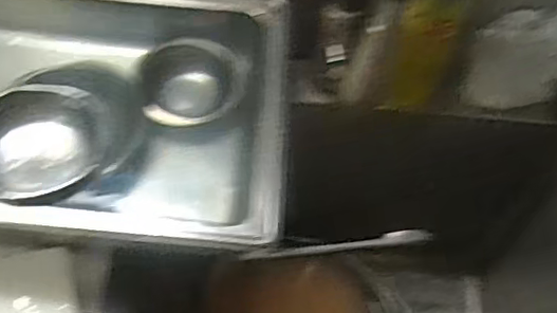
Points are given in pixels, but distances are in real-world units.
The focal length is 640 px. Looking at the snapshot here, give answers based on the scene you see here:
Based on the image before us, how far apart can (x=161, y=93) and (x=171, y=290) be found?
0.321m

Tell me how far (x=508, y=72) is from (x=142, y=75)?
0.465 meters

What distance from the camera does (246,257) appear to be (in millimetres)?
964

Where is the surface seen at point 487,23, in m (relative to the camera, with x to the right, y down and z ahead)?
(0.261, -0.165, 0.846)

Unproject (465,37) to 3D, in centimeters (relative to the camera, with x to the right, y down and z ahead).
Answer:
(24.0, -15.2, 86.6)

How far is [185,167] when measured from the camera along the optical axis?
75.5 centimetres

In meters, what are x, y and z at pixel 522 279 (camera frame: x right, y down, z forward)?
(0.388, 0.199, 1.045)

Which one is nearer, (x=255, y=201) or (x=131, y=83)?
(x=255, y=201)

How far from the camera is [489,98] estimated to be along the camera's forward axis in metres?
0.878

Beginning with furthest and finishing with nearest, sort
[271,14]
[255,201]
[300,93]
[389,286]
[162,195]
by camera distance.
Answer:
[389,286] > [300,93] > [271,14] > [162,195] > [255,201]

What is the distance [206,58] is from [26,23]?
26.0 centimetres

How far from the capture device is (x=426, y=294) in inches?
47.10

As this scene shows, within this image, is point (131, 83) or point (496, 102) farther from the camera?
point (496, 102)

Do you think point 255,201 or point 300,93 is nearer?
point 255,201

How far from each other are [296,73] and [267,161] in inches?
10.82

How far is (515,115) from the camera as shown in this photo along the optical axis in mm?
876

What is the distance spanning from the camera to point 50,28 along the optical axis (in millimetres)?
852

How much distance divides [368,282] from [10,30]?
63.7 cm

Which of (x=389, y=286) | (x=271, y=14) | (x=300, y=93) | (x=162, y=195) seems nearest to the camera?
(x=162, y=195)

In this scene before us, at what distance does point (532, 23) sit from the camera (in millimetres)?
810

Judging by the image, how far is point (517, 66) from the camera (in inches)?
33.18

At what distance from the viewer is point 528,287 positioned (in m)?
1.024

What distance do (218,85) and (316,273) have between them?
1.007 ft
